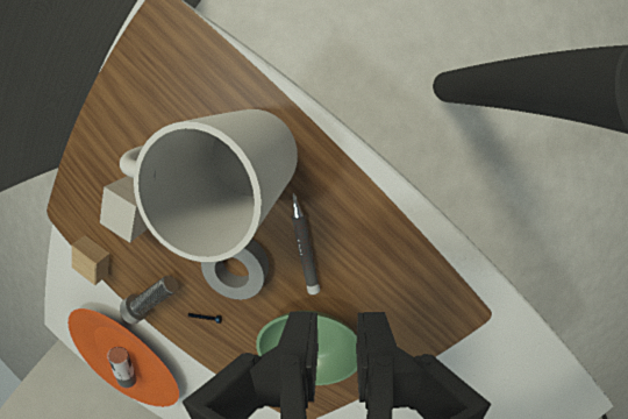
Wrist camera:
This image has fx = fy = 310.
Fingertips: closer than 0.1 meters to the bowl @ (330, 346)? No.
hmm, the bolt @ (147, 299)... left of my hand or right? left
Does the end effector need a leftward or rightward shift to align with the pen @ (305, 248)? left
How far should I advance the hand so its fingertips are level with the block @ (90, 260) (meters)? 0.109
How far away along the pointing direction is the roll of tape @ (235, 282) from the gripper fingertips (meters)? 0.120
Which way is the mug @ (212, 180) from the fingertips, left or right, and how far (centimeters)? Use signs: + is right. -9.6
